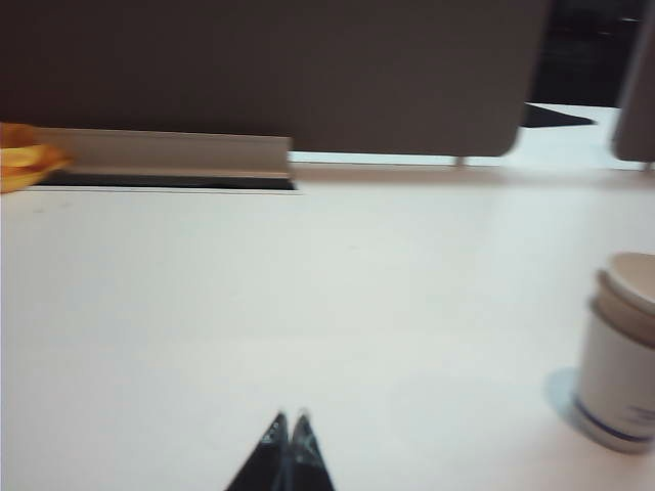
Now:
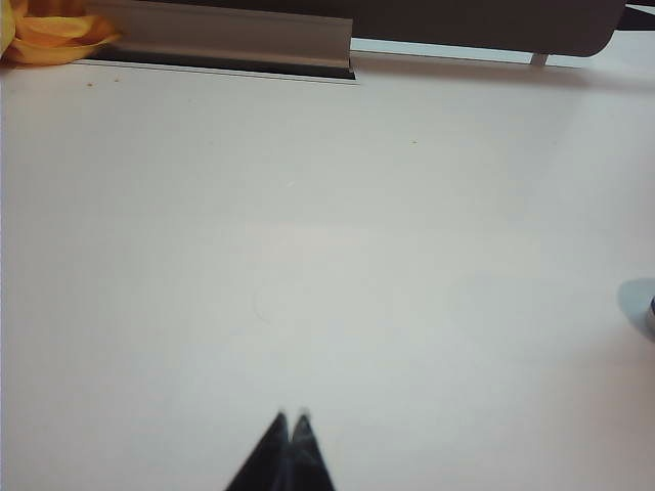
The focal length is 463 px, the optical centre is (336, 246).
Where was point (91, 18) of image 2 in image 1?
[40, 148]
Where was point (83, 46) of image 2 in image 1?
[33, 173]
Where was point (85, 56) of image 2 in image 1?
[36, 183]
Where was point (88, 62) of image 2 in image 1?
[38, 189]
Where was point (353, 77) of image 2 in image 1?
[293, 187]
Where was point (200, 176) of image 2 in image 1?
[147, 299]
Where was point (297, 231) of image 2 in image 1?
[243, 349]
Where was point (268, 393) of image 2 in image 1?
out of view
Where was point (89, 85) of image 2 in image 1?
[37, 212]
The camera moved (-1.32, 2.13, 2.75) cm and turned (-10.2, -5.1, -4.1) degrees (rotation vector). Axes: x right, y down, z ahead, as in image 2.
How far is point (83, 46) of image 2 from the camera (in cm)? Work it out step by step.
In image 1: (33, 173)
Lens distortion: small
Without the rotation = (33, 173) rotated by (10.2, 5.1, 4.1) degrees = (85, 71)
Parallax in y = 71 - 46 = 25 px
Pixels from centre = 71 - 246 = -175 px
Depth = (focal length × move down - pixels from centre × move ahead) / parallax = (463 × 2.13 - (-175) × 2.75) / 25 = (986.19 - (-481.25)) / 25 = 1467.44 / 25 = 58.7 cm
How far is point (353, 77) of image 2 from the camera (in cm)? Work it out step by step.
In image 1: (293, 187)
Lens distortion: small
Without the rotation = (293, 187) rotated by (10.2, 5.1, 4.1) degrees = (341, 99)
Parallax in y = 99 - 77 = 22 px
Pixels from centre = 99 - 246 = -147 px
Depth = (focal length × move down - pixels from centre × move ahead) / parallax = (463 × 2.13 - (-147) × 2.75) / 22 = (986.19 - (-404.25)) / 22 = 1390.44 / 22 = 63.2 cm
